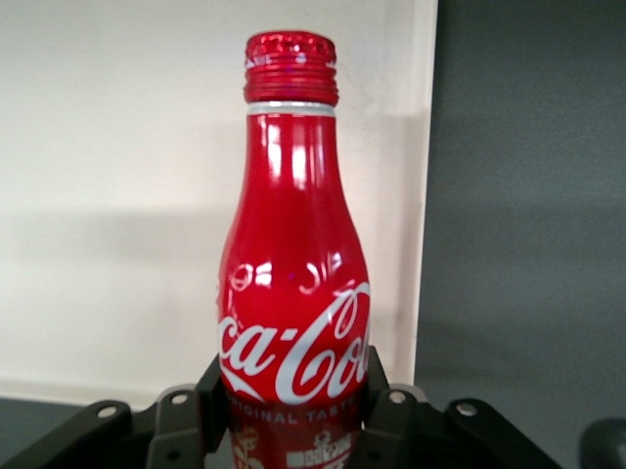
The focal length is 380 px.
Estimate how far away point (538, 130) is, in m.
0.201
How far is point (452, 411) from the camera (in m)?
0.099
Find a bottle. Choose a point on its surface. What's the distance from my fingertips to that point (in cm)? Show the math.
Where the fingertips would meet: pixel (293, 364), depth ≈ 15.5 cm
Bottle: pixel (294, 287), depth ≈ 9.7 cm
Forward = object depth - fingertip depth = 9.7 - 15.5 = -5.8 cm
Right of the fingertips ≈ 0.4 cm
Down from the fingertips ≈ -4.0 cm
Total distance = √(forward² + right² + down²) = √((-5.8)² + 0.4² + (-4.0)²) = 7.1 cm
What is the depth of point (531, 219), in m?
0.208
